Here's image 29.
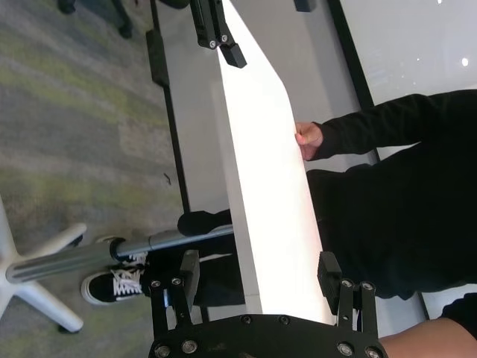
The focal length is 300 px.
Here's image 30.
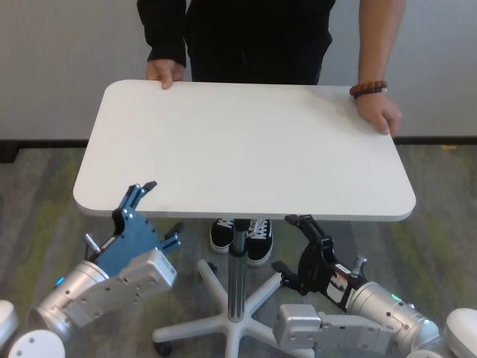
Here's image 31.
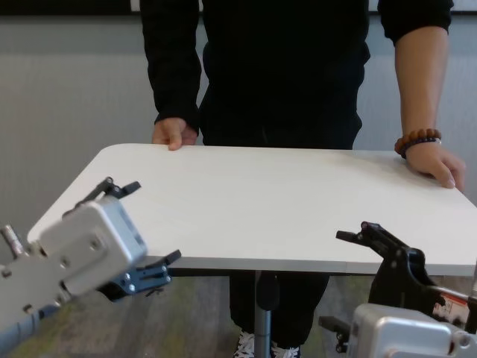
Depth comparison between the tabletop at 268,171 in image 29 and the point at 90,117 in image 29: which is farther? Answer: I'd go with the point at 90,117 in image 29.
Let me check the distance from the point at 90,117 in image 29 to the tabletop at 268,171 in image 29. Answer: Looks like 41.7 inches.
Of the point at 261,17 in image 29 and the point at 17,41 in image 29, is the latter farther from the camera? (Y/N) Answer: N
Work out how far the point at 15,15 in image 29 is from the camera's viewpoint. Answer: The point at 15,15 in image 29 sits about 39.7 inches away.
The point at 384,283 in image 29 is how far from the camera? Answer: Somewhere near 28.4 inches.
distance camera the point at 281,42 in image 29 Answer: Close to 59.6 inches.
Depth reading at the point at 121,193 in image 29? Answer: I'd estimate 48.8 inches.
